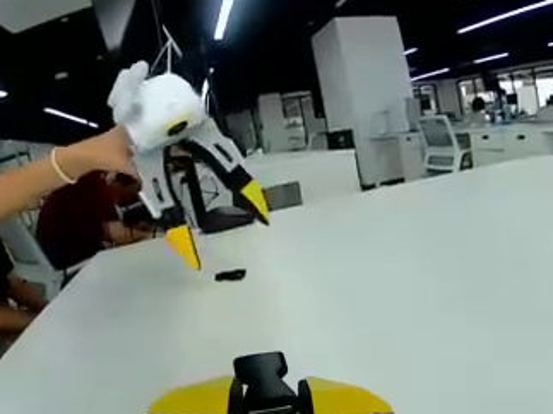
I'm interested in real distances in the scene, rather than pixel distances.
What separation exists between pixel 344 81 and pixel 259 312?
4.908 metres

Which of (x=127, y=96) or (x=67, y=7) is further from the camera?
(x=67, y=7)

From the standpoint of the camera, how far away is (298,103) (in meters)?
5.840

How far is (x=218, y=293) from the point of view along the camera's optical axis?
1.045ft

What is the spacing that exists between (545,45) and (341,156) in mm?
4845

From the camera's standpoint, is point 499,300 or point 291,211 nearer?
point 499,300

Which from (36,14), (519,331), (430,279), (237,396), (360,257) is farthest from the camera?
(36,14)

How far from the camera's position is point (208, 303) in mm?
299

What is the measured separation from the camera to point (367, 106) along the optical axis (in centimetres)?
466.1

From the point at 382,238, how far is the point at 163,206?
9.44 inches

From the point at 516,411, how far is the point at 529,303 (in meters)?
0.104

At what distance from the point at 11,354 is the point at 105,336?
98 millimetres

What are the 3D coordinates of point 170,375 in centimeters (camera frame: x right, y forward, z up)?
(-6.4, 19.4, -10.2)

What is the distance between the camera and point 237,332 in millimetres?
239

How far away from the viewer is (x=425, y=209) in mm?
491

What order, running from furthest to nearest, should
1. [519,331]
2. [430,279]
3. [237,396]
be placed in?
[430,279]
[519,331]
[237,396]

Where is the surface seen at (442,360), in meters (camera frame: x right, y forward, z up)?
(0.088, 0.163, -0.079)

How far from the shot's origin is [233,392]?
0.098 meters

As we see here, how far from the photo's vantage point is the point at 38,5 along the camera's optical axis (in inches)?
86.99

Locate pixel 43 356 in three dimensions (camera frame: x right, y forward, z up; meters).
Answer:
(-0.188, 0.228, -0.118)

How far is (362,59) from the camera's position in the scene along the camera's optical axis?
464.2 cm

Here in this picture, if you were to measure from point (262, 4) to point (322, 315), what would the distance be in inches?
189.30

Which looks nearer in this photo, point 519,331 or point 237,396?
point 237,396
